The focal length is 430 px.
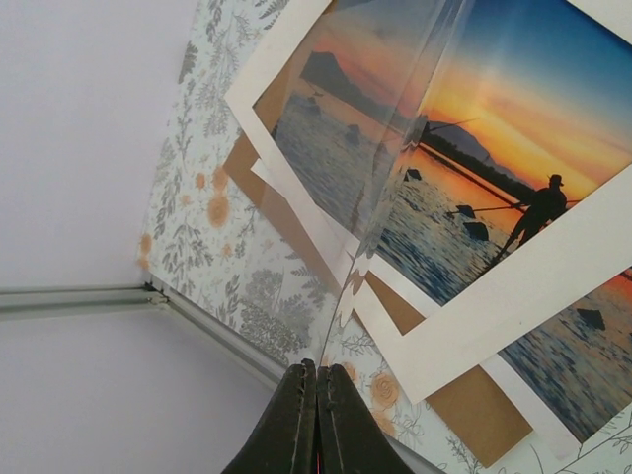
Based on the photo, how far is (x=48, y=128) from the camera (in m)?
0.485

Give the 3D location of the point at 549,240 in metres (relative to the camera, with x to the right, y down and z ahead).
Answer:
(0.164, 0.002, 0.302)

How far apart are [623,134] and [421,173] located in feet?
0.461

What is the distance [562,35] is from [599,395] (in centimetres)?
24.8

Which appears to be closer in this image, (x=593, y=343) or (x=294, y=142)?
(x=593, y=343)

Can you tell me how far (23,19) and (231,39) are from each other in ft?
0.728

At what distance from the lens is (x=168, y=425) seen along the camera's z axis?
38.2 cm

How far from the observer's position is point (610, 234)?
0.280 m

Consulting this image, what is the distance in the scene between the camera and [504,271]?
318 millimetres

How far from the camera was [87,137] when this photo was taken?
20.55 inches

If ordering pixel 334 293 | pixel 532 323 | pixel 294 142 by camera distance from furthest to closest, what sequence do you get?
pixel 294 142
pixel 334 293
pixel 532 323

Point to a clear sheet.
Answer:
[382, 168]

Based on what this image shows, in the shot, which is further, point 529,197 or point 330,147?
point 330,147

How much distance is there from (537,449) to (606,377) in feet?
0.240

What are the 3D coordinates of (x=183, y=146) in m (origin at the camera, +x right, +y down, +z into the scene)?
(-0.180, -0.122, 0.575)

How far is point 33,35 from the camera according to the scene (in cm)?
44.6

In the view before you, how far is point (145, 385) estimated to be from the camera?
1.408 feet

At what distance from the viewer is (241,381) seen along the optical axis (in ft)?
1.598
